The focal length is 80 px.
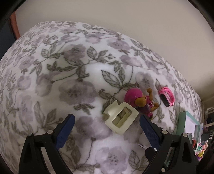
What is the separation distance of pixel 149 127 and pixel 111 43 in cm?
24.3

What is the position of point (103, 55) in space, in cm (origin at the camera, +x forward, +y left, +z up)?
(20.0, 0.9, 9.5)

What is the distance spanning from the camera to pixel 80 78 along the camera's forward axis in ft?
0.539

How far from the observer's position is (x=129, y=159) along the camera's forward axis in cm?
12.2

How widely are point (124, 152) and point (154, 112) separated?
11.1cm

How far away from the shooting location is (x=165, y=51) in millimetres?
253

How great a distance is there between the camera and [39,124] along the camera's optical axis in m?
0.112

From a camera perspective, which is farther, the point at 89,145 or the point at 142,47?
the point at 142,47

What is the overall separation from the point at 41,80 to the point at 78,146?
16.0 centimetres

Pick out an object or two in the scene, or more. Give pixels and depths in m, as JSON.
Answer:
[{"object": "pink wristband", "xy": [166, 97], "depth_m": 0.172}, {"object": "floral blanket", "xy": [66, 75], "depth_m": 0.161}]

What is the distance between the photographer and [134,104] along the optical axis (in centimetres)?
13.9

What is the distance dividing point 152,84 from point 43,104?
26.6 cm

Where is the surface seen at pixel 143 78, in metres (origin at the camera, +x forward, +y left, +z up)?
(0.198, -0.096, 0.035)

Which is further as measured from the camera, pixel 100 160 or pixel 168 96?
pixel 168 96

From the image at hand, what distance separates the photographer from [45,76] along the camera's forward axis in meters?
0.148

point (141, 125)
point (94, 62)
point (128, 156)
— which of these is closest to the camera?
point (141, 125)

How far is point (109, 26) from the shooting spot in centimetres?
26.5

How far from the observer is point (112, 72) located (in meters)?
0.185
